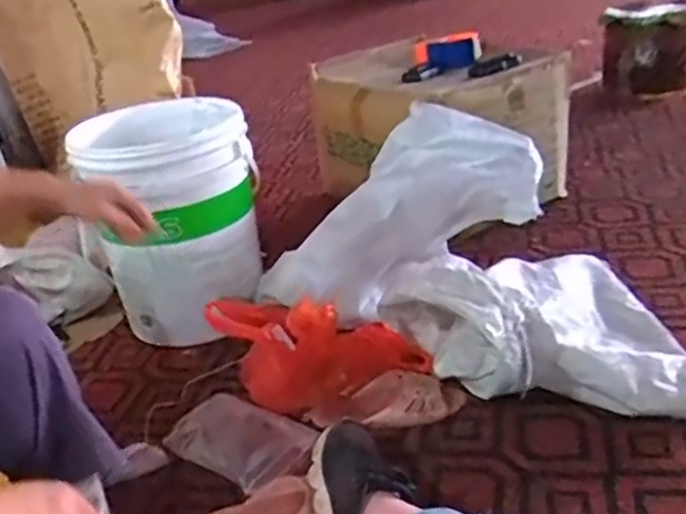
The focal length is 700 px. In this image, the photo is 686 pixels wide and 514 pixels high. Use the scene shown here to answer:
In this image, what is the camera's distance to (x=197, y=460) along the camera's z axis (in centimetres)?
91.8

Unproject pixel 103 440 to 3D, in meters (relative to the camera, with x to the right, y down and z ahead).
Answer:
(-0.249, 0.191, 0.728)

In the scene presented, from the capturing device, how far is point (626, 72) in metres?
1.979

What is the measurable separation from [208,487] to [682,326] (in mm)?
743

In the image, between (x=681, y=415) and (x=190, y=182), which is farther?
(x=190, y=182)

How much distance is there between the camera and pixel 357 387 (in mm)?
1039

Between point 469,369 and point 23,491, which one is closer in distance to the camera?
point 23,491

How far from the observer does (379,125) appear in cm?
141.0

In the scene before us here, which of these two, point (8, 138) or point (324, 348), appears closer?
point (324, 348)

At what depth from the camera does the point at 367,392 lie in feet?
3.301

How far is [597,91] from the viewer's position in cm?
216.4

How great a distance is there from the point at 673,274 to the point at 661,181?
434 millimetres

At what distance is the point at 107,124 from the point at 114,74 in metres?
0.324

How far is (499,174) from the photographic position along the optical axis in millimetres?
1211

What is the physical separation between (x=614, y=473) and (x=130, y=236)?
672 mm

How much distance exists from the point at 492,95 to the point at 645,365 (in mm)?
630

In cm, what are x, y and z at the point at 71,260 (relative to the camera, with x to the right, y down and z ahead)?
(-46.7, 0.6, 120.5)

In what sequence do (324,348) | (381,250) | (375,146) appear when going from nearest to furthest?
(324,348), (381,250), (375,146)

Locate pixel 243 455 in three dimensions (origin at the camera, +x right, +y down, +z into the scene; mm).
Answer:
(-131, 262, 924)

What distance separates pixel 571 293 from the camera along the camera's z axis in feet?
3.583

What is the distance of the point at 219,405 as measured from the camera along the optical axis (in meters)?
1.000

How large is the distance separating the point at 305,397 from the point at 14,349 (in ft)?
1.518

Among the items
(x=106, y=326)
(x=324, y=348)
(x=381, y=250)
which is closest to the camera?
(x=324, y=348)
